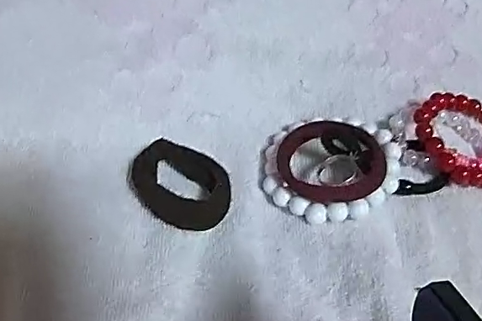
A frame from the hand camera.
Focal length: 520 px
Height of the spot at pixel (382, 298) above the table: 0 centimetres
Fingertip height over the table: 6 centimetres
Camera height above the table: 18 centimetres
